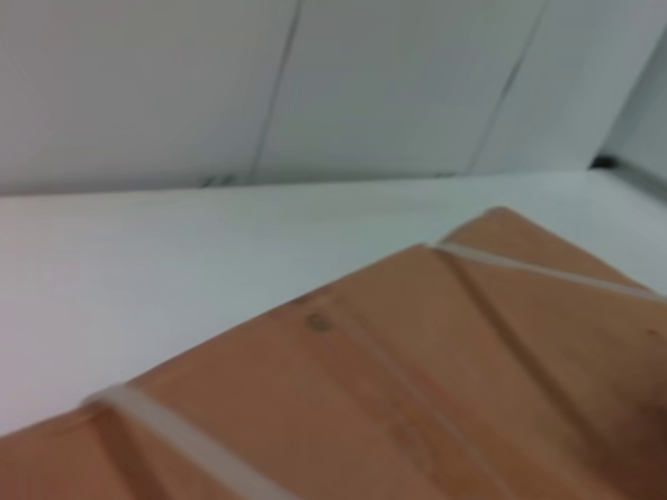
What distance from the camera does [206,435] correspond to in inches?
17.21

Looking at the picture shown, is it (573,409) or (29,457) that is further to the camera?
(573,409)

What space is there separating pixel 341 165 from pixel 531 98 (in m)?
0.36

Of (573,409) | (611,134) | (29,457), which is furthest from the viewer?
(611,134)

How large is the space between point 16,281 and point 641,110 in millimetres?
1130

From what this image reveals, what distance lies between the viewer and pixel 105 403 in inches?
17.37

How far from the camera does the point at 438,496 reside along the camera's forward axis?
1.468ft

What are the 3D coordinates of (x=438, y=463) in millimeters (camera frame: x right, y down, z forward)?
(72, 147, 473)

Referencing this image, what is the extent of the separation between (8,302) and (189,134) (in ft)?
0.94

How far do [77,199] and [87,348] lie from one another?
22.3cm

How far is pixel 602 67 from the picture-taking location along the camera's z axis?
1.13 m

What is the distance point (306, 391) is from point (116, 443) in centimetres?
13.9

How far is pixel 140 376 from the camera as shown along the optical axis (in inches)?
18.49

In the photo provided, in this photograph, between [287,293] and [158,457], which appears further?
[287,293]

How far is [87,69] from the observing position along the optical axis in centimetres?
62.5

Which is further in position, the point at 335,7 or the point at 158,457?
the point at 335,7

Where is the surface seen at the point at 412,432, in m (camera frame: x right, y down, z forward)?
(0.056, 0.130, 0.492)

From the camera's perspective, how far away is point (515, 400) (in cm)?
56.0

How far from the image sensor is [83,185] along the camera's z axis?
27.11 inches

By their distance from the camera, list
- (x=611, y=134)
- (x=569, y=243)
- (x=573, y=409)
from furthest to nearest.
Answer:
(x=611, y=134), (x=569, y=243), (x=573, y=409)

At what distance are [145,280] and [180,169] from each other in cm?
20.1

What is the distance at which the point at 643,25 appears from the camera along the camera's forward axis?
1.14 meters

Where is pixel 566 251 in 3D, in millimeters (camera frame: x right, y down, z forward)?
(292, 1, 866)
